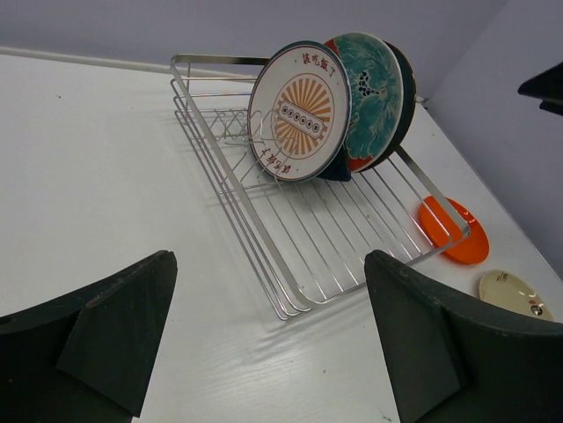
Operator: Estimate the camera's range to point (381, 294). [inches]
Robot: approximately 5.0 inches
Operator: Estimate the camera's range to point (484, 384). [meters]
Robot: approximately 0.063 meters
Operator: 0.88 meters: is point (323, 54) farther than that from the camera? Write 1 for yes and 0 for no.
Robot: 0
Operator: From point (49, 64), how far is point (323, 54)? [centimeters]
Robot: approximately 43.0 centimeters
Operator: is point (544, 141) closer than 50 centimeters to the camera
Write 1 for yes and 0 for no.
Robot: 0
